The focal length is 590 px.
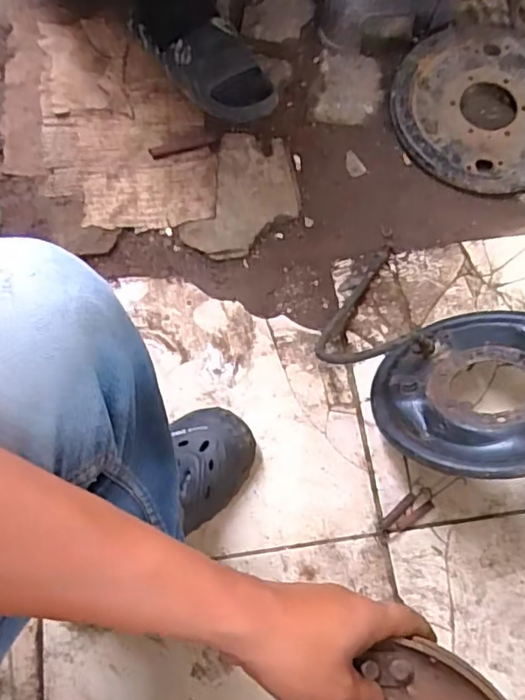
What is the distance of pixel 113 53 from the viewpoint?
0.976 meters

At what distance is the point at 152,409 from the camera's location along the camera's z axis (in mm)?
460

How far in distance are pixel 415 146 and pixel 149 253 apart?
0.439m

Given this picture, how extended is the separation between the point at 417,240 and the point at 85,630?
68.4cm

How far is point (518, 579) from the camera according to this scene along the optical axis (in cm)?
66.6

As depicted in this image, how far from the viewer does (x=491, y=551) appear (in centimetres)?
68.1

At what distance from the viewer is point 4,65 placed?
37.40 inches

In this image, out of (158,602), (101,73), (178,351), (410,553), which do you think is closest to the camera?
(158,602)

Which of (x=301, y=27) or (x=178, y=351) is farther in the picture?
(x=301, y=27)

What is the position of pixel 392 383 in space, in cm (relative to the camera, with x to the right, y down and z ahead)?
(16.4, 4.5, 72.3)

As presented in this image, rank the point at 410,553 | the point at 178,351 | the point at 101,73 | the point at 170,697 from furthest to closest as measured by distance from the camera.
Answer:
the point at 101,73 → the point at 178,351 → the point at 410,553 → the point at 170,697

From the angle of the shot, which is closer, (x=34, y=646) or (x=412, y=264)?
(x=34, y=646)

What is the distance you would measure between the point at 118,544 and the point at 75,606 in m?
0.034

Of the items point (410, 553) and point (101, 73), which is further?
point (101, 73)

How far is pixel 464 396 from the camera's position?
0.771 meters

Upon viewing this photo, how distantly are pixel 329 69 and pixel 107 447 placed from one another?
858mm

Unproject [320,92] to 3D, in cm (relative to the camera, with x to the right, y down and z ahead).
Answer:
(9.7, -41.3, 98.2)

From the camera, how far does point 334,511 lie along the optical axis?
705mm

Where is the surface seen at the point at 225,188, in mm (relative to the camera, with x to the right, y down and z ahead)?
(-51, -229, 870)

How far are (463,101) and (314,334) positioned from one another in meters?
0.477

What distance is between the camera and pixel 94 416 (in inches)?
12.85

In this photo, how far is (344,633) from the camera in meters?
0.312

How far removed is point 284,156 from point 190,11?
1.190 ft
